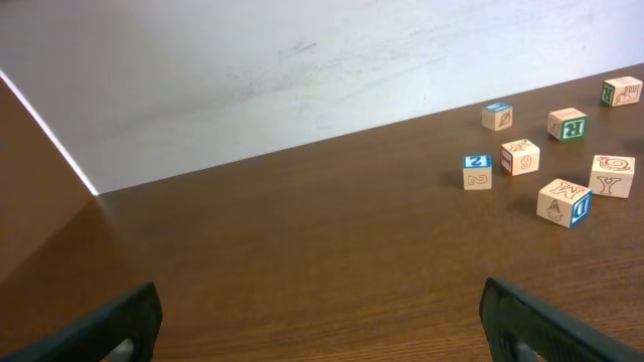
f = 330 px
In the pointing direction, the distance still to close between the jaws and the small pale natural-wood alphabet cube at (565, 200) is 7.3 in.
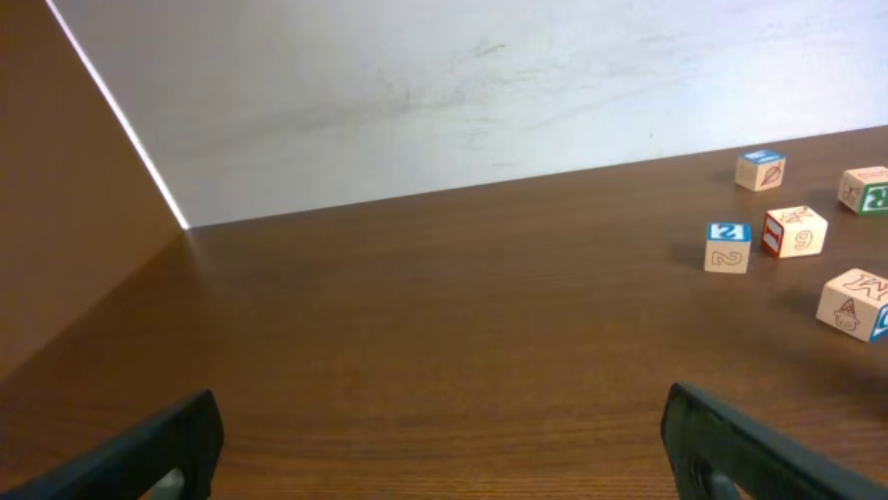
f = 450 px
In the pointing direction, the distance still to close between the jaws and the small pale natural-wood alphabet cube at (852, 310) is 6.6 in.
